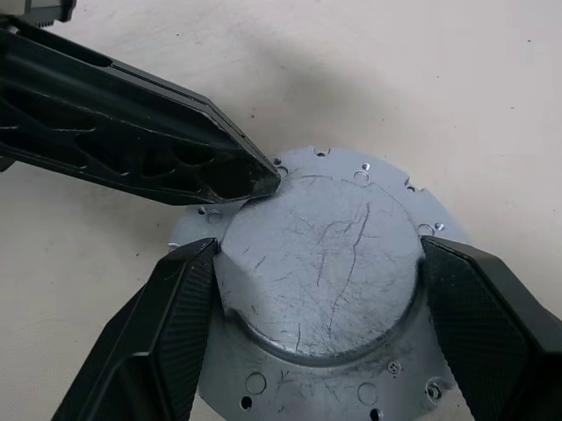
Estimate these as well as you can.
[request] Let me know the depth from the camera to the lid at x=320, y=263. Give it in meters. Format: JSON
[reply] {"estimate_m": 0.093}
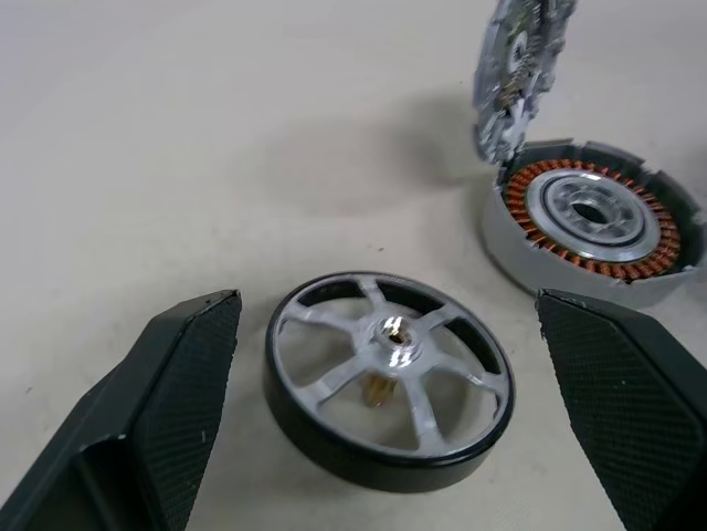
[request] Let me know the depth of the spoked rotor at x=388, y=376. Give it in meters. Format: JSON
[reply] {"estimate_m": 0.136}
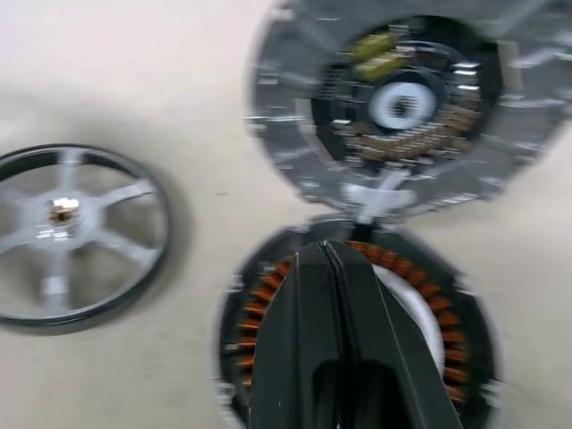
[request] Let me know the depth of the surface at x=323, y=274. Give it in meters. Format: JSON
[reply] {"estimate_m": 0.075}
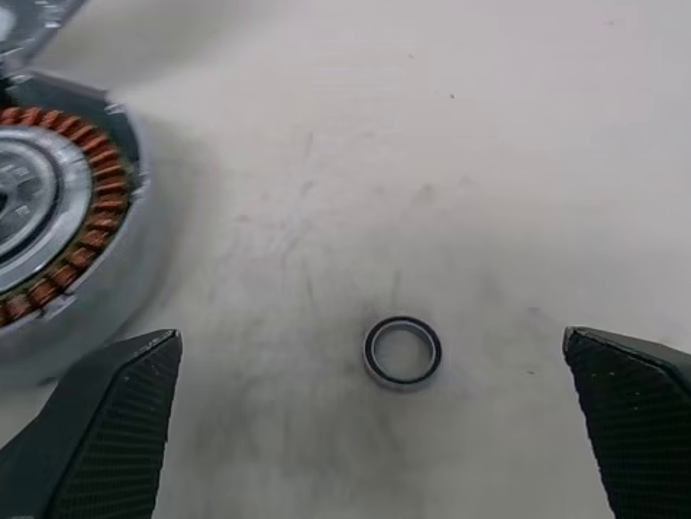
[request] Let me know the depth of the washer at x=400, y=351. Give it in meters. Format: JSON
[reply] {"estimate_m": 0.142}
